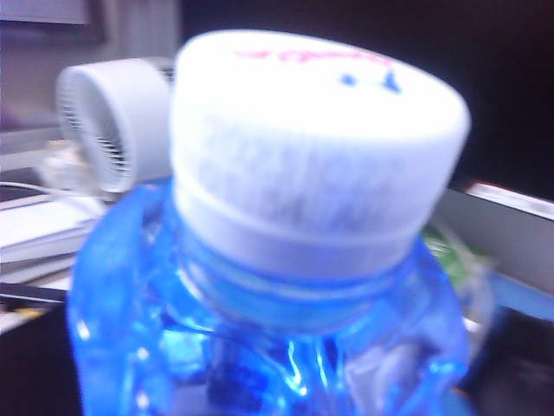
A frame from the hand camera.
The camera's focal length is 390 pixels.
Comparing how far pixel <492, 13> and pixel <138, 74> are from the camera, the nearer is pixel <492, 13>.
A string stretched from pixel <524, 280> to pixel <160, 87> would measure 50cm.
The distance between the lens and pixel <524, 280> is 41cm.
